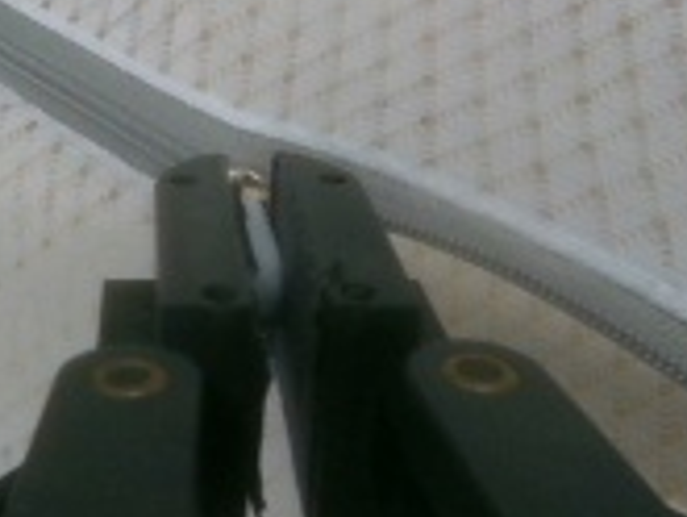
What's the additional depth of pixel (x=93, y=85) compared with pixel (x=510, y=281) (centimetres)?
2.4
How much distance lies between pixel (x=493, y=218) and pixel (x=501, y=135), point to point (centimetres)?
1.5
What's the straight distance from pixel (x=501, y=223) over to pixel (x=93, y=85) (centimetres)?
8.7
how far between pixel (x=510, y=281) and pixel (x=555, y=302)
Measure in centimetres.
0.8
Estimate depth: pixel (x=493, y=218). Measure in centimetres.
16.2
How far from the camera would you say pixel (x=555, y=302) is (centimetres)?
15.5
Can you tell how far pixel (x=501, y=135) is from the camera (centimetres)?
16.6
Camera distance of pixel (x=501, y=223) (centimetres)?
16.1
